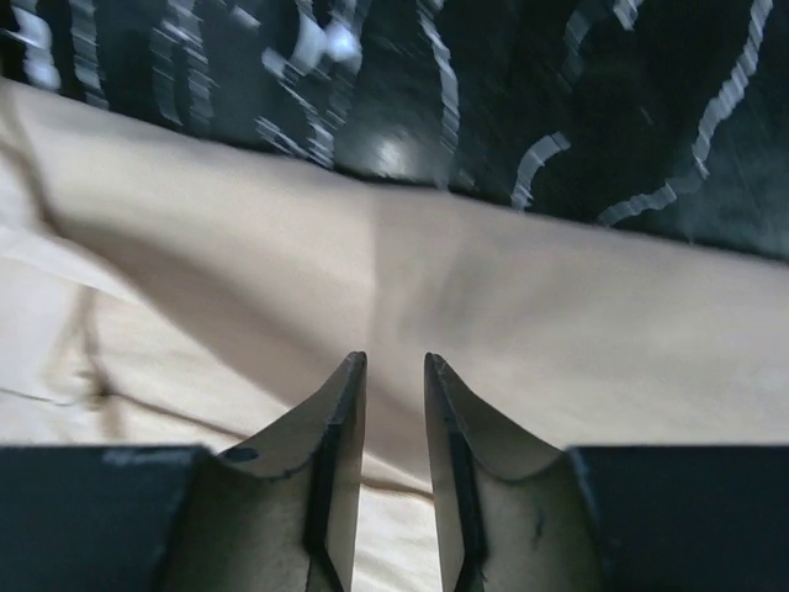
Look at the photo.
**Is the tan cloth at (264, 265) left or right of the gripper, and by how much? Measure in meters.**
0.048 meters to the left

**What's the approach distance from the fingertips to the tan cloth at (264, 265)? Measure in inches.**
approximately 1.7 inches

